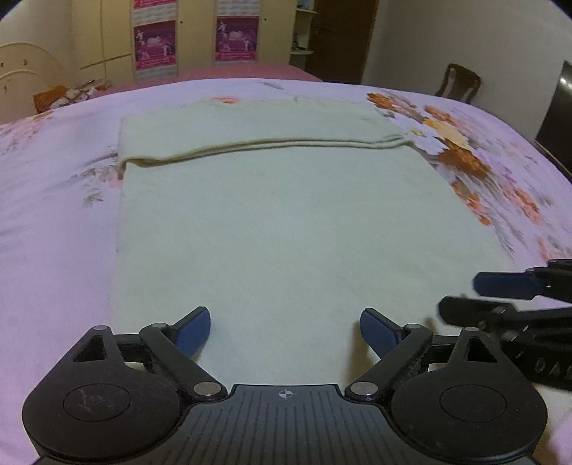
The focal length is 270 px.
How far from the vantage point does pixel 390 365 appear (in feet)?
0.237

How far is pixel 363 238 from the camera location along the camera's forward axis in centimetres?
21.4

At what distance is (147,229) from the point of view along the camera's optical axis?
19.6 centimetres

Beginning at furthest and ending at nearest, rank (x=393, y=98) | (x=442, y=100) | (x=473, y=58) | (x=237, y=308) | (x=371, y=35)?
1. (x=371, y=35)
2. (x=473, y=58)
3. (x=442, y=100)
4. (x=393, y=98)
5. (x=237, y=308)

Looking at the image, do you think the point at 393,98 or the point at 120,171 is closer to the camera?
the point at 120,171

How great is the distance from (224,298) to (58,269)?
0.147 meters

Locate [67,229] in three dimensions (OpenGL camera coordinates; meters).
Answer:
(-0.204, 0.017, -0.187)

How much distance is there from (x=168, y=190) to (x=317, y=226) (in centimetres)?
14.0

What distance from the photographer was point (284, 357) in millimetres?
143

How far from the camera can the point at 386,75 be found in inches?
107.59

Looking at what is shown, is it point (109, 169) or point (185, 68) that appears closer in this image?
point (109, 169)

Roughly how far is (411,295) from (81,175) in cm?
36.3

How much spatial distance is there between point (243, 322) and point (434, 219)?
211 mm

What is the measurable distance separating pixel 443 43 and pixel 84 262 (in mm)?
3148

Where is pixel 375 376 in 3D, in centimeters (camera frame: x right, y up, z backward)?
(2.5, -3.7, -6.7)

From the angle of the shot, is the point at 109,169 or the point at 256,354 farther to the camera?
the point at 109,169

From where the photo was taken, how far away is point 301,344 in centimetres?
14.9

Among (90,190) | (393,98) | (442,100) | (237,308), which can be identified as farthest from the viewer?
(442,100)

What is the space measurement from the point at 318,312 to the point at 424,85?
3147 mm

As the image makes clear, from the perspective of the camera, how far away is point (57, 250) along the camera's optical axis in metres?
0.169

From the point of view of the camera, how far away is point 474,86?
1599mm

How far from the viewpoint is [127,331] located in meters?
0.140

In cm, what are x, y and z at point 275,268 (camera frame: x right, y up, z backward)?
(-0.8, -1.4, -18.5)
